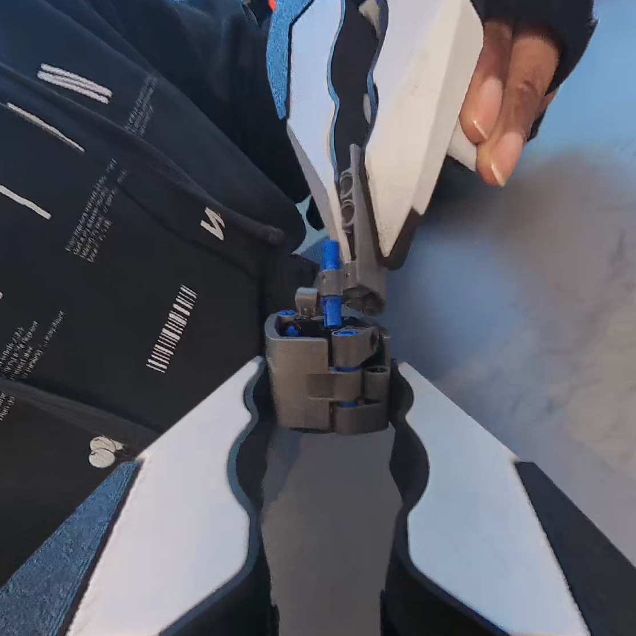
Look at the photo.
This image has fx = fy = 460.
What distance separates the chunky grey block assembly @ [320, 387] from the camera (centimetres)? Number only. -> 11.7
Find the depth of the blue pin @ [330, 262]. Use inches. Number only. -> 5.1
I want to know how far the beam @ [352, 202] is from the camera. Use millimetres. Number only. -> 131
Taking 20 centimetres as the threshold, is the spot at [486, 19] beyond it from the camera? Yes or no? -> no
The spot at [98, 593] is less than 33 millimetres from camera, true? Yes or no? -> no
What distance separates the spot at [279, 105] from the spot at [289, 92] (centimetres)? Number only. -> 0.5
